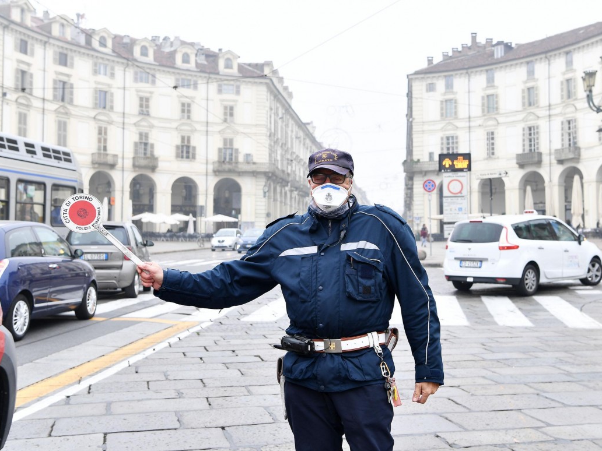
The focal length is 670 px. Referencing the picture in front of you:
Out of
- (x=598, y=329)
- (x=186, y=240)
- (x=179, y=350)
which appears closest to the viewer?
(x=179, y=350)

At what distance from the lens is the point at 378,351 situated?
2.73 m

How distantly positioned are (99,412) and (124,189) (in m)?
52.2

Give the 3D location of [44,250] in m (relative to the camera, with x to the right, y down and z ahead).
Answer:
(-3.53, 0.34, 9.26)

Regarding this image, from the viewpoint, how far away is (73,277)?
32.0 feet

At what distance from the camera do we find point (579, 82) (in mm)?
51173

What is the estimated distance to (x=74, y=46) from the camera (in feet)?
167

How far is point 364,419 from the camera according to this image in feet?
8.67

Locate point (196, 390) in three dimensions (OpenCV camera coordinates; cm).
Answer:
(-89, 140, 574)

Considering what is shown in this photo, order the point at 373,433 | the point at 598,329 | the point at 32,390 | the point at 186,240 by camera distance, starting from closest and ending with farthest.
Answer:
the point at 373,433 < the point at 32,390 < the point at 598,329 < the point at 186,240

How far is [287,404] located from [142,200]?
5856 centimetres

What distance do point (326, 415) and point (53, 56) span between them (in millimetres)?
51857

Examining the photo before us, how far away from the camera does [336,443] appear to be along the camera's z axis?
2794mm

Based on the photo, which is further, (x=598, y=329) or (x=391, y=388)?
(x=598, y=329)

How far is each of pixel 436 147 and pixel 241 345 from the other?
179 feet

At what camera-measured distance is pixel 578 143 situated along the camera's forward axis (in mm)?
50797

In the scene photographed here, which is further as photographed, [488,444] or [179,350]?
[179,350]

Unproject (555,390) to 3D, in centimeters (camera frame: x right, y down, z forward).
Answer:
(216, 140, 574)

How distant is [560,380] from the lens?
6.13 m

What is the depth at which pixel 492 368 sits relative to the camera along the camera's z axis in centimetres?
671

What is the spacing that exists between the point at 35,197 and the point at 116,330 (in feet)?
22.0

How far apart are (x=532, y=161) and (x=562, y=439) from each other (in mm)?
52675
